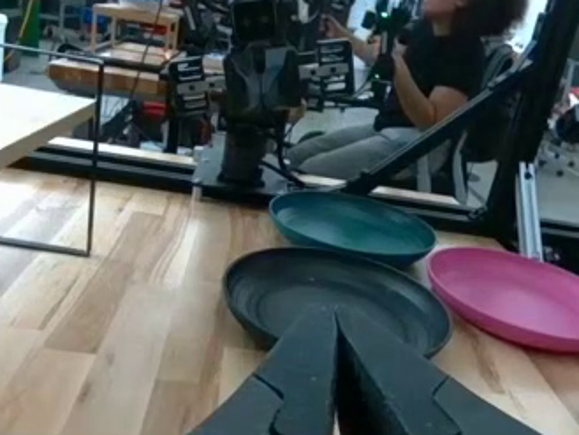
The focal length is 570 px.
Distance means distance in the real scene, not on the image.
line length the spot at pixel x=576, y=254 to the spot at pixel x=138, y=258: 62.8 centimetres
the spot at pixel x=446, y=131 compared to the spot at pixel x=558, y=377, nearer: the spot at pixel x=558, y=377
farther item, the spot at pixel x=576, y=254 vs the spot at pixel x=138, y=258: the spot at pixel x=576, y=254
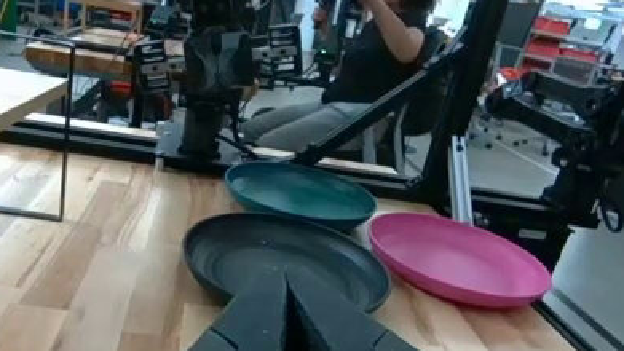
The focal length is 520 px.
line length the spot at pixel x=163, y=174 to the spot at pixel x=423, y=235: 35.3 centimetres
the spot at pixel x=267, y=259 compared to the spot at pixel x=586, y=131, nearer: the spot at pixel x=267, y=259
farther item, the spot at pixel x=438, y=315 vs the spot at pixel x=294, y=319: the spot at pixel x=438, y=315
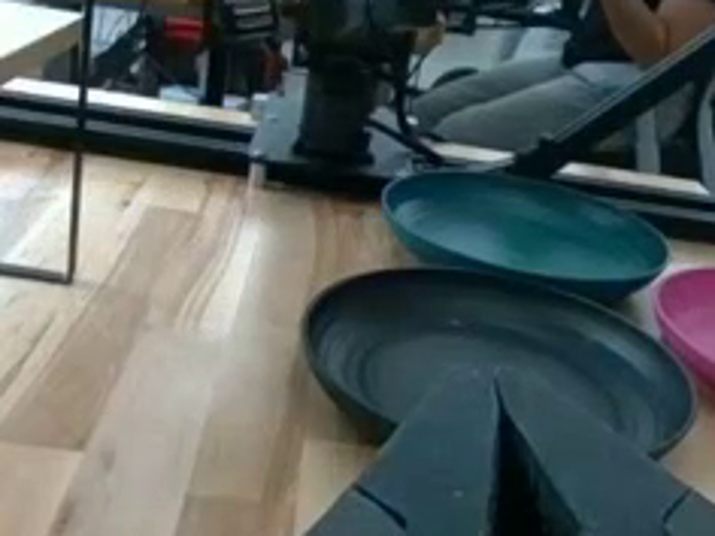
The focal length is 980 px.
line length the spot at pixel x=246, y=192 to the spot at pixel x=586, y=398: 31.9 centimetres
the spot at pixel x=586, y=398 compared to the spot at pixel x=201, y=271, nearer: the spot at pixel x=586, y=398
farther item, the spot at pixel x=355, y=361 vs the spot at pixel x=110, y=186: the spot at pixel x=110, y=186
